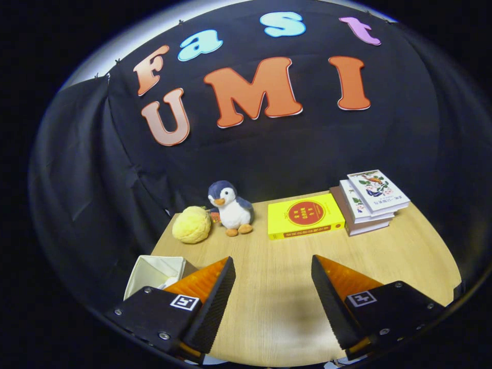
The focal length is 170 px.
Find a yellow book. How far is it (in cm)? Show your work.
Location: (305, 218)
Endpoints: (267, 223), (339, 210)
Size in the image = sqrt((339 - 267)^2 + (223 - 210)^2) = 73 px
Real size: about 25.8 cm
Distance from the camera = focal length * real size / size in the image = 170 * 25.8 / 73 = 60.1 cm
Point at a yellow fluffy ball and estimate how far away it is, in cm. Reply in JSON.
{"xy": [191, 224], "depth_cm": 55.9}
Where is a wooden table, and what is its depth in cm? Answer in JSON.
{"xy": [275, 302], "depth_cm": 34.3}
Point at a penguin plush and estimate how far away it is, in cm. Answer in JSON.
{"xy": [231, 207], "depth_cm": 57.8}
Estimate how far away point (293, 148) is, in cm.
66.8
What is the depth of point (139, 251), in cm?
81.2
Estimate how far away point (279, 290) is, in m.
0.374
